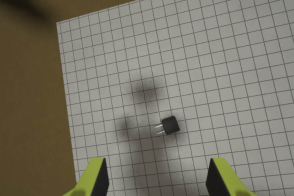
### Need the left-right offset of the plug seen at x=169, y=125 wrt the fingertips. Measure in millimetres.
Estimate: 34 mm to the right.

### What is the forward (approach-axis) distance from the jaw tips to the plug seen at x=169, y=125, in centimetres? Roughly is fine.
Something like 18 cm.

